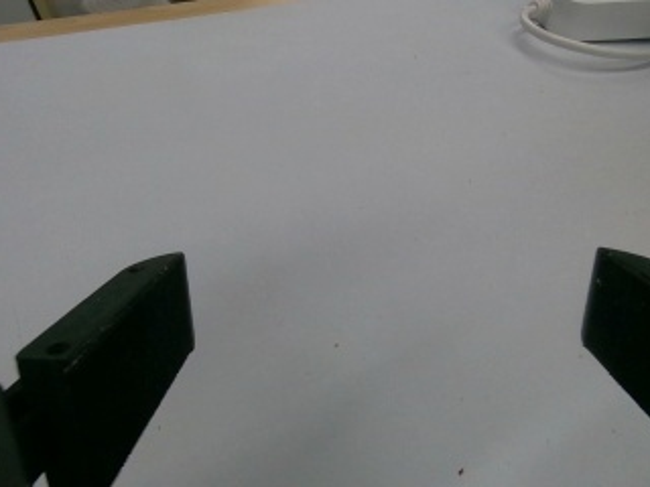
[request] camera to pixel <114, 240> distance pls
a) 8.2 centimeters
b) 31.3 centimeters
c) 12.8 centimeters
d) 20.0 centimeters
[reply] d
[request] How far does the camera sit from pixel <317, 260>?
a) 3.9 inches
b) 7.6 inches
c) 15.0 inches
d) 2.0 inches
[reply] b
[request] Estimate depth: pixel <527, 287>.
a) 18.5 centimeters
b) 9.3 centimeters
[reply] a
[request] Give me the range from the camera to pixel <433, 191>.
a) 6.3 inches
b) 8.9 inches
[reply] b
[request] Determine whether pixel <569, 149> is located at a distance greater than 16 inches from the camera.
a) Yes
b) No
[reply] b
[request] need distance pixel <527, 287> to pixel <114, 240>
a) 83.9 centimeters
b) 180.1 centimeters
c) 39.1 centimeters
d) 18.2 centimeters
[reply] d
